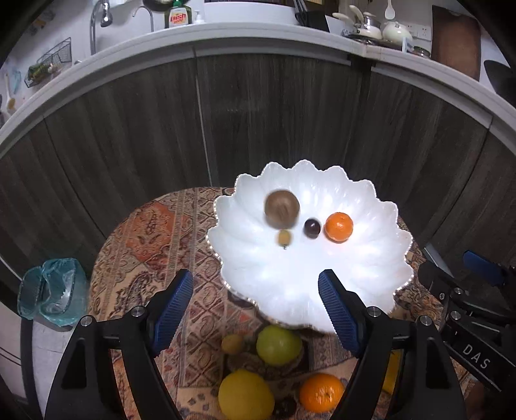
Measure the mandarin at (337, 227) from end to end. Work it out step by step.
True size ≈ 4.7 cm
Opposite edges: (331, 241), (345, 213)
Size in pixels = √((345 − 331)² + (241 − 213)²) = 31 px
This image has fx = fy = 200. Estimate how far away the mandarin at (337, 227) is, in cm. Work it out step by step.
Depth = focal length × true size ÷ size in pixels = 200 × 4.7 ÷ 31 = 30.3 cm
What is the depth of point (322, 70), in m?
0.372
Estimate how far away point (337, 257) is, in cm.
27.8
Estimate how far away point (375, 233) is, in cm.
27.7
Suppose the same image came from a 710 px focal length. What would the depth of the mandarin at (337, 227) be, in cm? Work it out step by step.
Depth = focal length × true size ÷ size in pixels = 710 × 4.7 ÷ 31 = 107.6 cm
